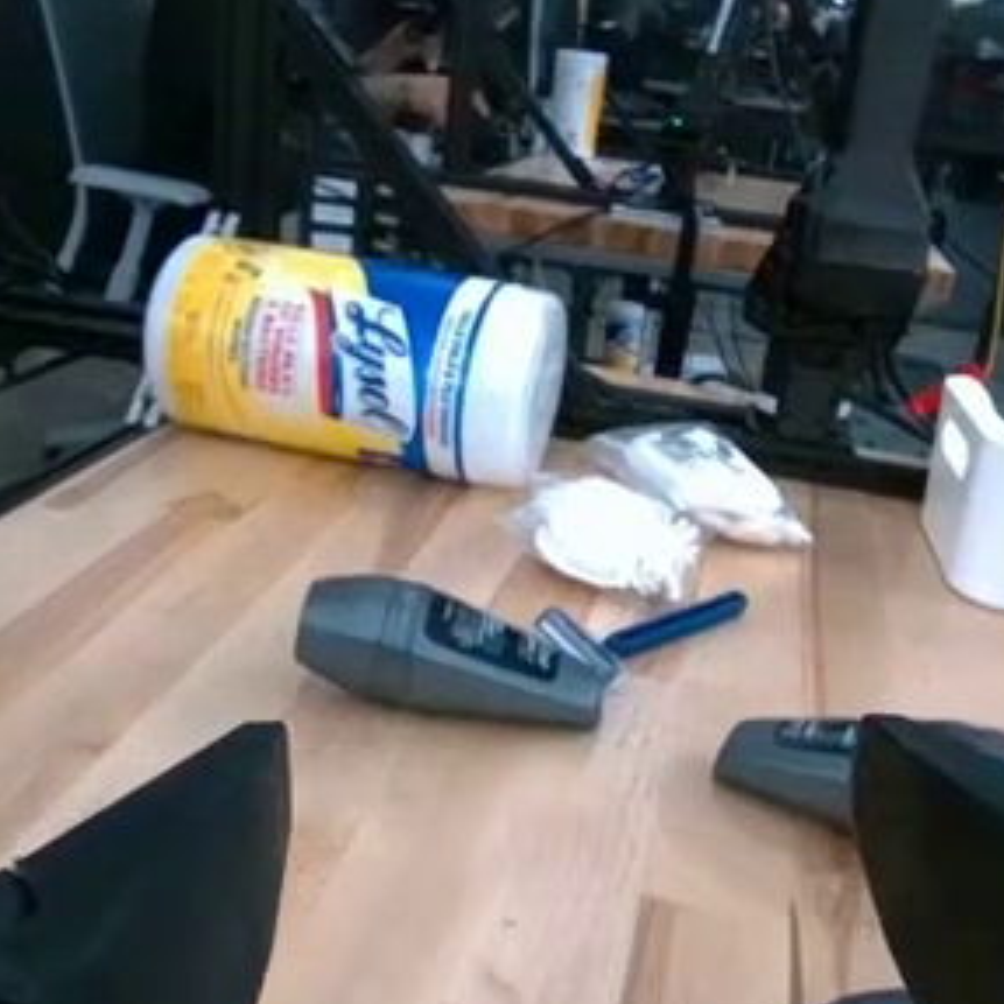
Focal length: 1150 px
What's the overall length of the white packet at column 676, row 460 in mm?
106
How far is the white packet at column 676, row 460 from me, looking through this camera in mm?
566
